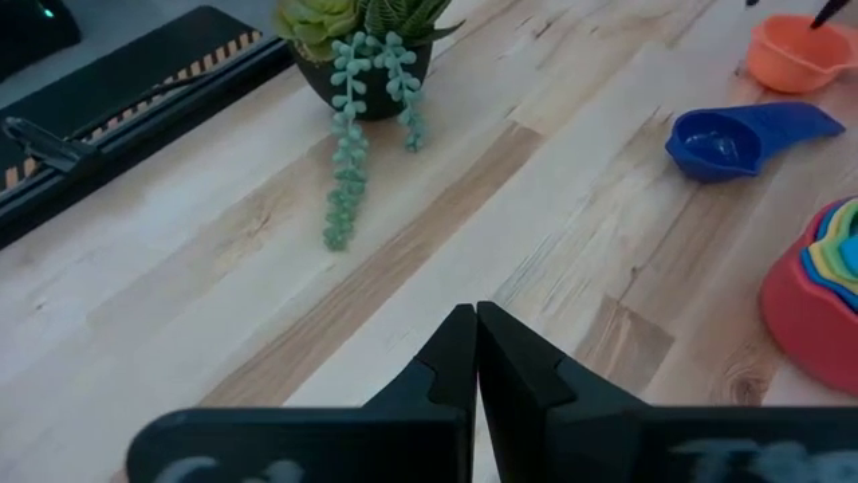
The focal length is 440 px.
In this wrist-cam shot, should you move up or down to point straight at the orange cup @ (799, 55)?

Move the hand up.

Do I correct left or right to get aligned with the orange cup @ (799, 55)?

Right, no doubt.

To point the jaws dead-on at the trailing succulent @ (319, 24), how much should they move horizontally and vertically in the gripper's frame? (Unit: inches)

3.3 inches left and 3.7 inches up in the tool frame.

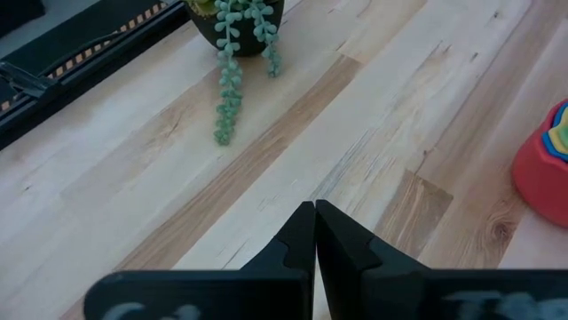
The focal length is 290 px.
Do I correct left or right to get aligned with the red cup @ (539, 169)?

Right, no doubt.

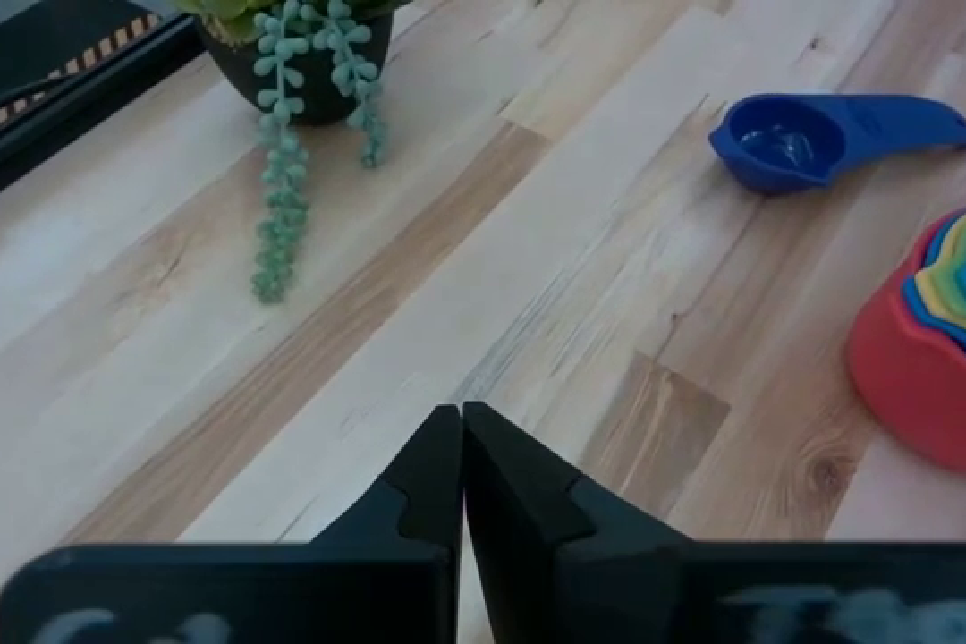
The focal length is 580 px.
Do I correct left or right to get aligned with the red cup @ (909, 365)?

Right, no doubt.

